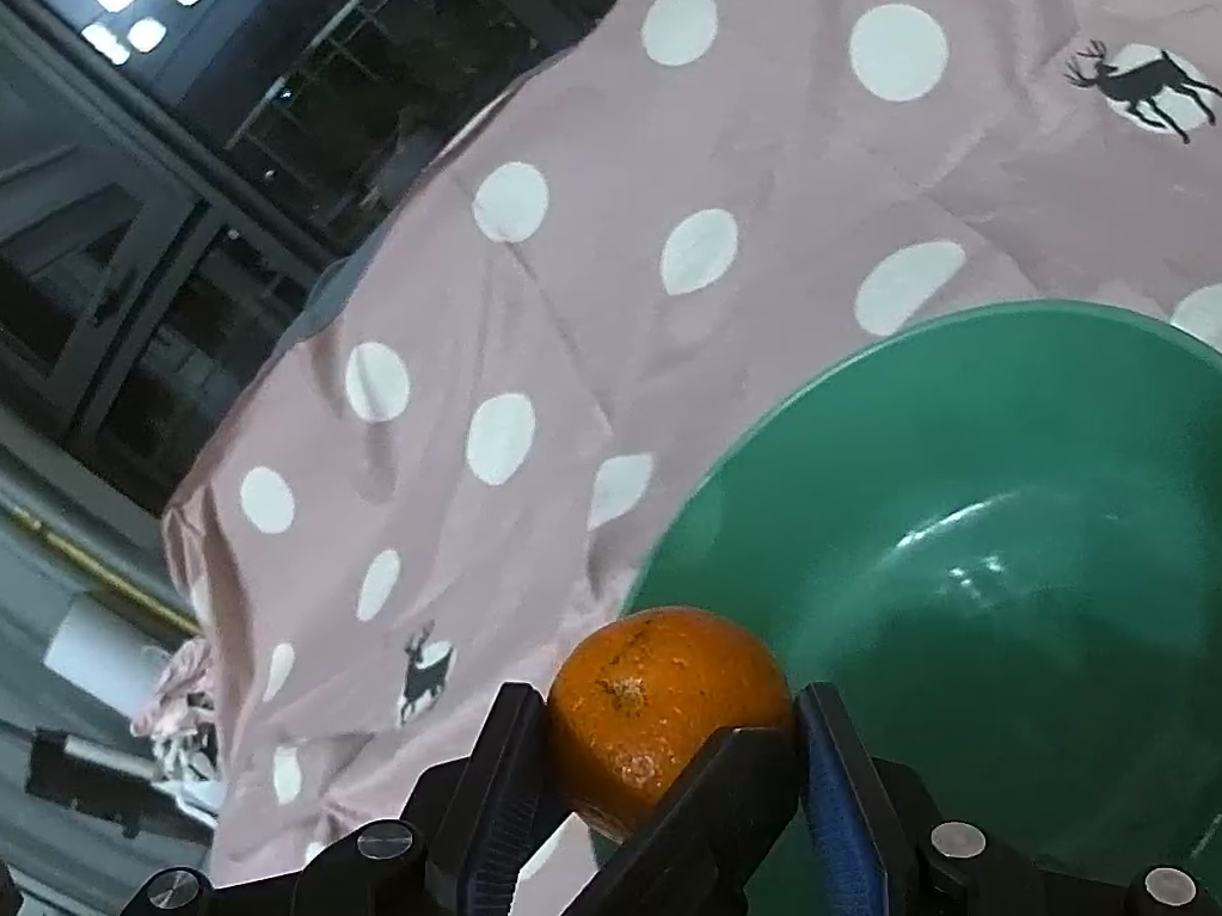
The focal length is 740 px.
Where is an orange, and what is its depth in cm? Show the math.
Location: (637, 698)
Opposite edges: (555, 772), (754, 635)
Span in the image = sqrt((754 - 555)^2 + (772 - 635)^2) = 242 px
True span ≈ 3.8 cm
Distance from the camera = focal length * true span / span in the image = 740 * 3.8 / 242 = 11.6 cm
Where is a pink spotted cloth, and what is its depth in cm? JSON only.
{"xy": [969, 24], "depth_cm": 35.2}
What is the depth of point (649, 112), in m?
0.496
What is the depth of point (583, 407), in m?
0.495
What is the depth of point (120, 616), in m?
1.075
